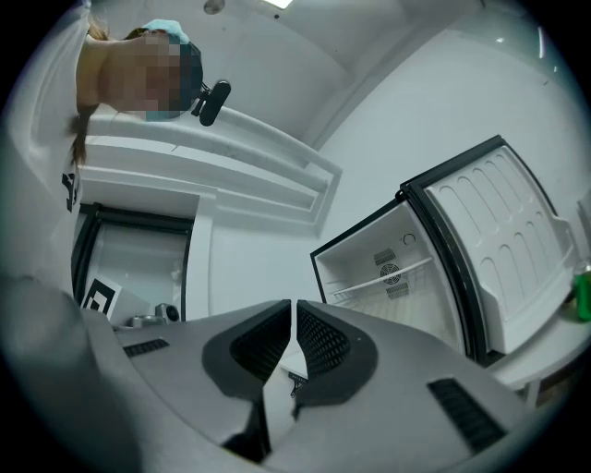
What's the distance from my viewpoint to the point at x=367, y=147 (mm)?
That's 947 mm.
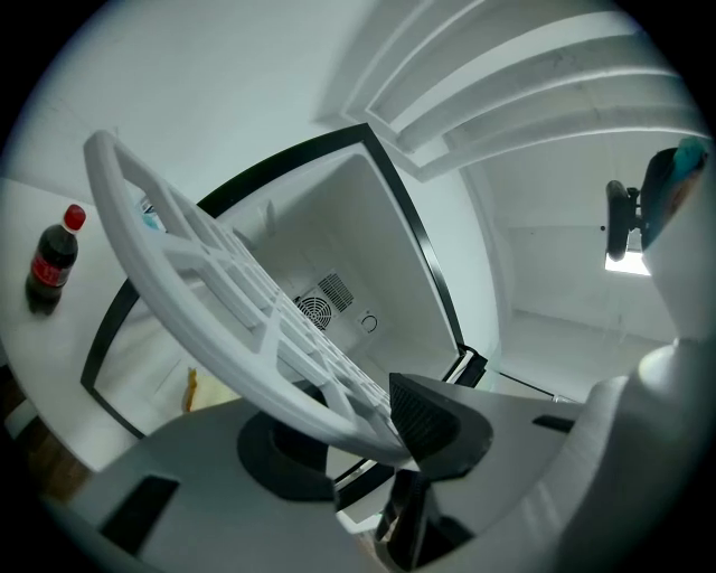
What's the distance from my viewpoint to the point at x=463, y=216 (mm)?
That's 1117 mm.
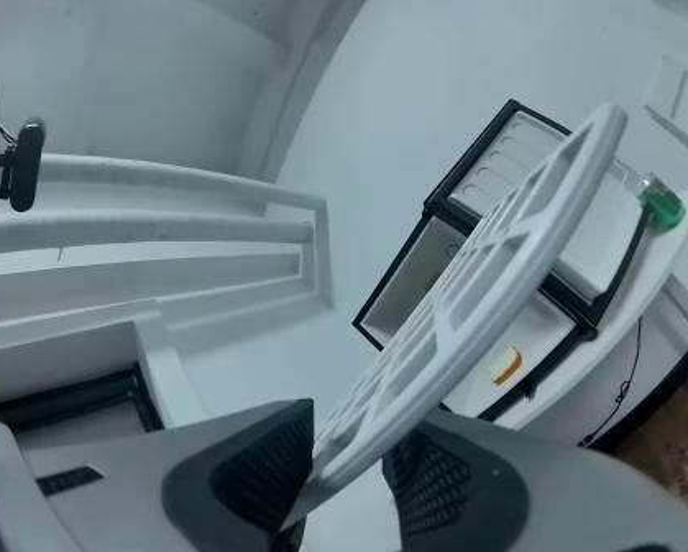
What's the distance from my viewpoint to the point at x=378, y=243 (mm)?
That's 1257 mm.
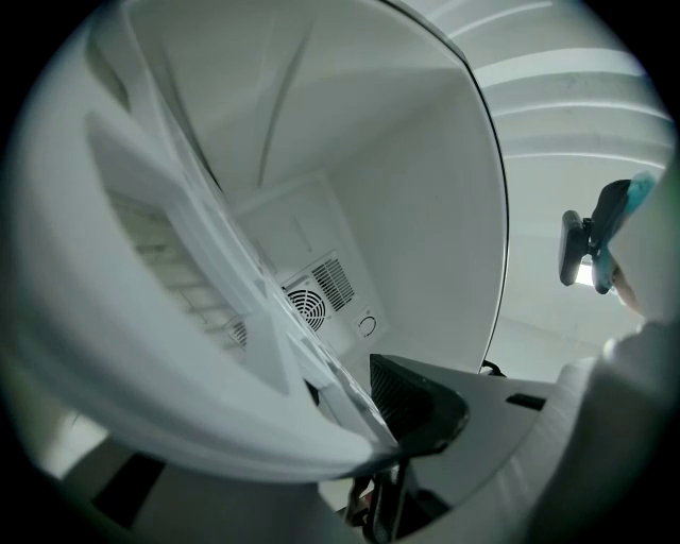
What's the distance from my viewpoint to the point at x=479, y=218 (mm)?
That's 100 mm.
